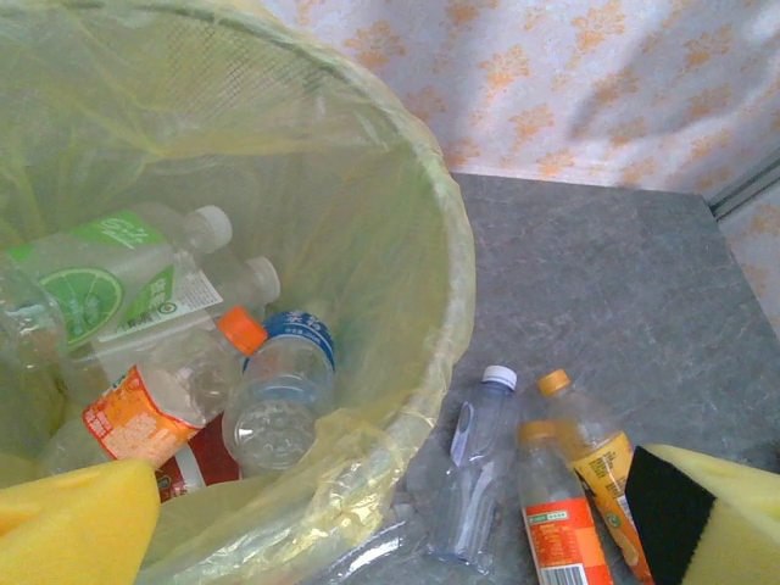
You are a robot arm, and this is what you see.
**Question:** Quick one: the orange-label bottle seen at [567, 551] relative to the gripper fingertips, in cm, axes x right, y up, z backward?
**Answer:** (15.0, -17.7, -29.7)

